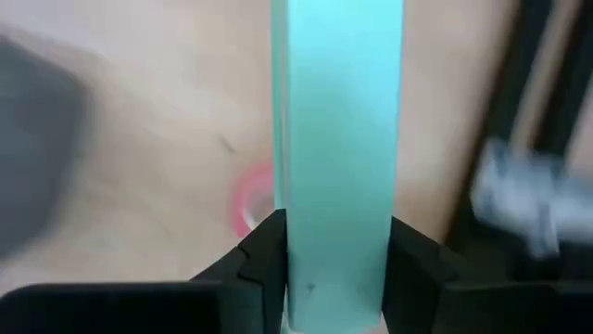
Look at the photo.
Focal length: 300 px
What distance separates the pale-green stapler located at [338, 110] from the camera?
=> The depth of the pale-green stapler located at [338, 110] is 7.3 cm.
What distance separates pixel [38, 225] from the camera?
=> The depth of pixel [38, 225] is 20.8 cm.
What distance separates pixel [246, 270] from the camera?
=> The depth of pixel [246, 270] is 6.3 cm.
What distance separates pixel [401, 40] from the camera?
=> The depth of pixel [401, 40] is 7.1 cm.
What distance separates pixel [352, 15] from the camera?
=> The depth of pixel [352, 15] is 6.9 cm.
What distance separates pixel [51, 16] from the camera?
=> The depth of pixel [51, 16] is 19.9 cm.
